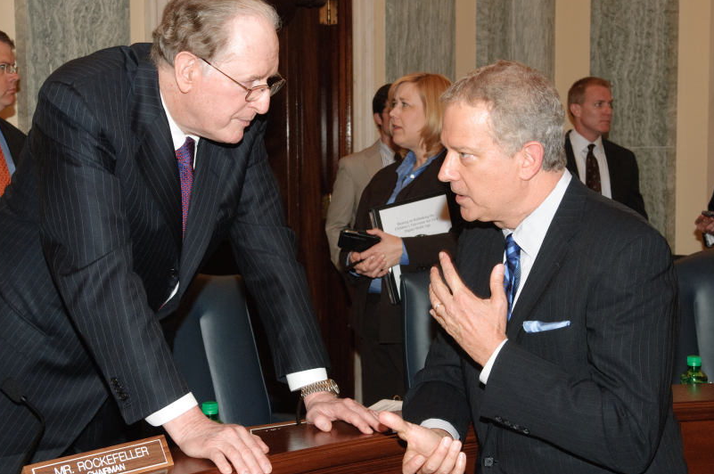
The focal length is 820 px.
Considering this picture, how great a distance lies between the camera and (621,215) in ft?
5.22

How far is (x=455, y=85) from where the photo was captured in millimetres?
1690

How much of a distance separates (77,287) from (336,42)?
12.0ft

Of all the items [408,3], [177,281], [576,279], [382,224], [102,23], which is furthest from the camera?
[408,3]

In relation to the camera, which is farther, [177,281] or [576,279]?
[177,281]

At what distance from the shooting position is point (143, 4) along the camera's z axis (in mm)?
4013

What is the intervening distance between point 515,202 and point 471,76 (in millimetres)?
274

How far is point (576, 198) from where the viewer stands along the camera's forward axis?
1666 millimetres

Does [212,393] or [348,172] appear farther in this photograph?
[348,172]

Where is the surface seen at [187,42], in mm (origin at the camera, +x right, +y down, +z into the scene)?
(-339, -389, 1634)

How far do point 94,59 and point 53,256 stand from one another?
1.41ft

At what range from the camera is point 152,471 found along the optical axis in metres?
1.42

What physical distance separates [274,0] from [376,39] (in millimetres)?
653

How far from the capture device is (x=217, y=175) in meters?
1.85

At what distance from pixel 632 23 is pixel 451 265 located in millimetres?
4437

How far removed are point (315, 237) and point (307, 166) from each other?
1.44ft

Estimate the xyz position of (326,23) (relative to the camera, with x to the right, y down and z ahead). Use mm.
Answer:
(-182, -1280, 4907)

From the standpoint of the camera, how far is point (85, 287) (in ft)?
4.96

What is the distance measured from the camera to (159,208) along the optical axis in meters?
1.72

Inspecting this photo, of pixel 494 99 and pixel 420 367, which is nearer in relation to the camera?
pixel 494 99

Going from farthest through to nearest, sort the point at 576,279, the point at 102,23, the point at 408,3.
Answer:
the point at 408,3 > the point at 102,23 > the point at 576,279

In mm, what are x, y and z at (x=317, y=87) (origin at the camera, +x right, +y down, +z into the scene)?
(-238, -905, 4968)

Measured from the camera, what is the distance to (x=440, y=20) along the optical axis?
519 centimetres
